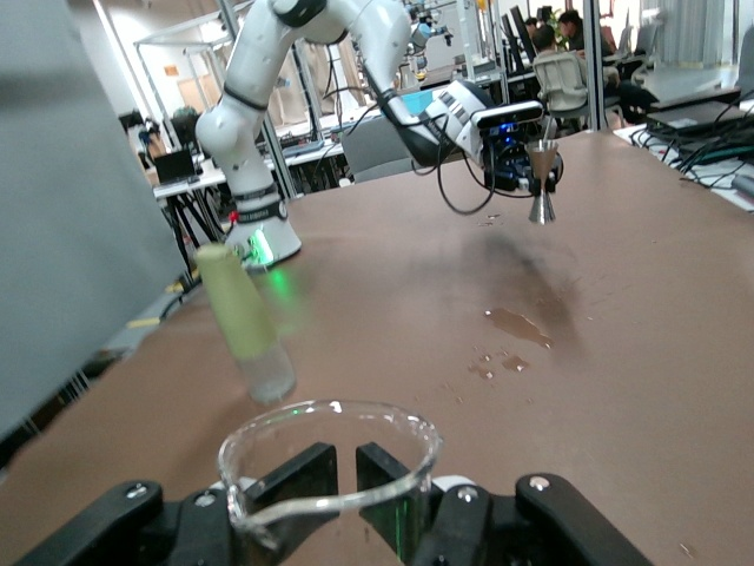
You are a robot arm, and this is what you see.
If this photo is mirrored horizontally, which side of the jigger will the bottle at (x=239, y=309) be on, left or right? right
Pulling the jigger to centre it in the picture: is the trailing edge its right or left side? right
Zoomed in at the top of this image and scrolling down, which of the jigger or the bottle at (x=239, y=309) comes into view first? the jigger
